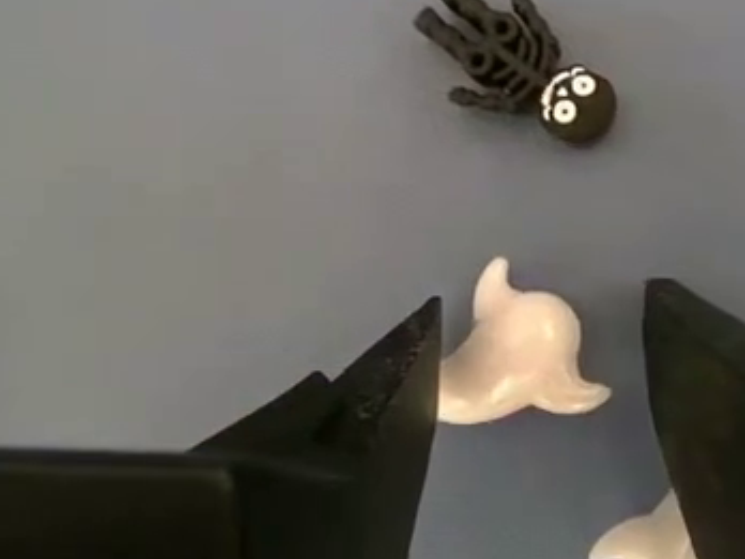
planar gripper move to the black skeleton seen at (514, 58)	0.2 centimeters left; 3.9 centimeters up
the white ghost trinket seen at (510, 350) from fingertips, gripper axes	0.2 centimeters left; 0.2 centimeters down; 0.6 centimeters back
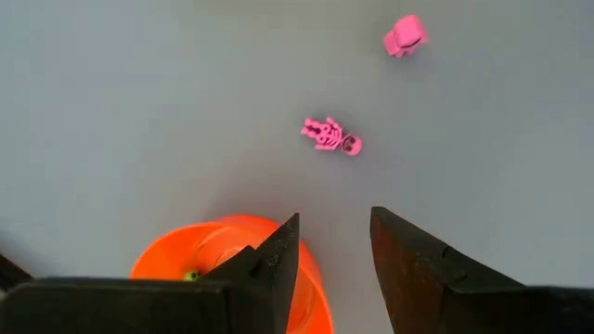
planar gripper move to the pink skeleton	0.8 centimeters right; 1.5 centimeters up
